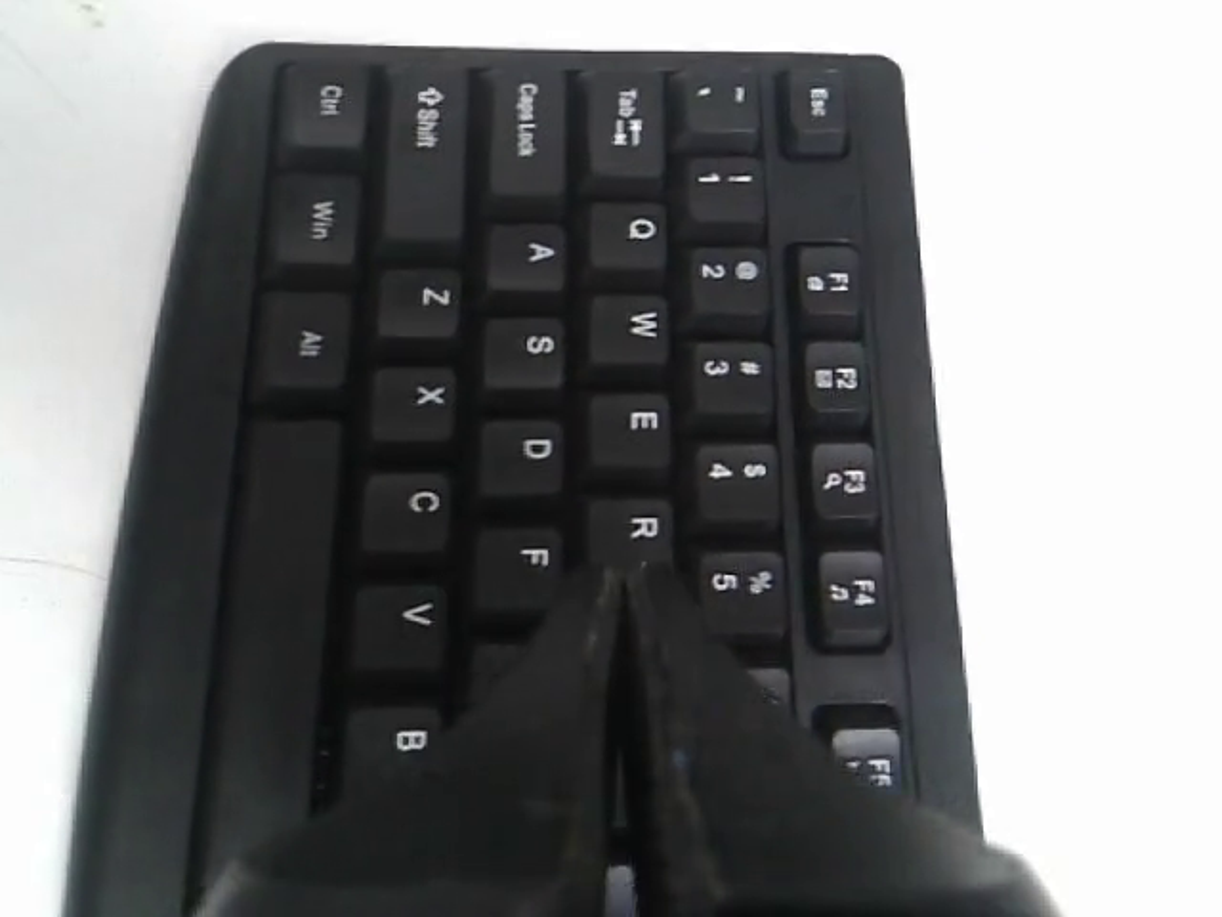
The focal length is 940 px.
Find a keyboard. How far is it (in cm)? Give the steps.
Location: (440, 170)
Opposite edges: (128, 490), (933, 405)
Size in pixels = √((933 − 128)² + (490 − 405)²) = 809 px
Actual size ≈ 14.1 cm
Distance from the camera = focal length × actual size ÷ size in pixels = 940 × 14.1 ÷ 809 = 16.4 cm
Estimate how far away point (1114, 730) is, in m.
0.17
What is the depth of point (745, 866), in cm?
5.4
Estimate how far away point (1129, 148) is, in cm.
20.4
